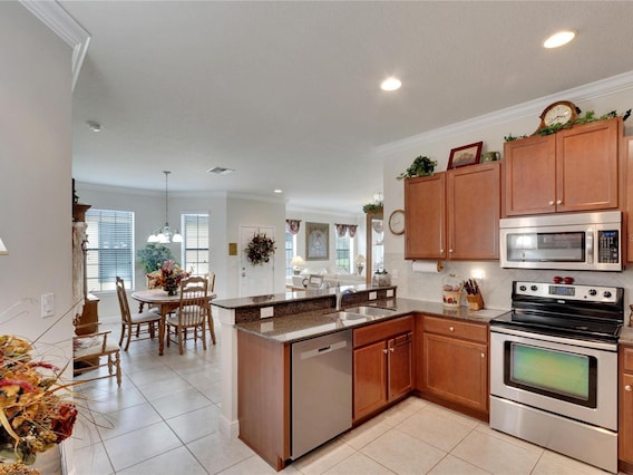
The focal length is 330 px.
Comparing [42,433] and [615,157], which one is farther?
[615,157]

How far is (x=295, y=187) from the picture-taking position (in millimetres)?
6698

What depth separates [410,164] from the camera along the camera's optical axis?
3.85 metres

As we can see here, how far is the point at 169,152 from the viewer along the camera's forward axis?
425cm

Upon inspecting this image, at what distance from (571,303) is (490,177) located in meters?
1.20

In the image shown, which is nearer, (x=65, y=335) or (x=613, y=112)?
(x=65, y=335)

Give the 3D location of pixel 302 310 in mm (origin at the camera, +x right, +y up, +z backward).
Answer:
(-130, -677, -3065)

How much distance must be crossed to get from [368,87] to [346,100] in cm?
28

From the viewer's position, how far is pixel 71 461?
76.8 inches

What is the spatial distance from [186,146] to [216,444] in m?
3.20

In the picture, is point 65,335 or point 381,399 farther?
point 381,399

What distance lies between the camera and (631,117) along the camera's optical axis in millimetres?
2500

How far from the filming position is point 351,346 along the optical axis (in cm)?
258

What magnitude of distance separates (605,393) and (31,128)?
3757 millimetres

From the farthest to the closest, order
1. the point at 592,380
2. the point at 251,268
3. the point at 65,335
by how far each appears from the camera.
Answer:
the point at 251,268 → the point at 592,380 → the point at 65,335

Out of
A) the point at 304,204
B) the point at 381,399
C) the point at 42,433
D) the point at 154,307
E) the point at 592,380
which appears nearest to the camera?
the point at 42,433

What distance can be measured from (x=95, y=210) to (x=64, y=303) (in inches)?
209

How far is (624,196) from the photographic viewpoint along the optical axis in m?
2.31

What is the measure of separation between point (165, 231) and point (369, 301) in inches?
165

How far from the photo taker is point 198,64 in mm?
2255

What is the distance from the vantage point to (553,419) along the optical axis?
7.80 ft

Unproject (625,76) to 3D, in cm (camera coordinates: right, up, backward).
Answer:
(226, 118, -245)

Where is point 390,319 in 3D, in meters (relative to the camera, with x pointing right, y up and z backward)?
(0.66, -0.73, -2.95)
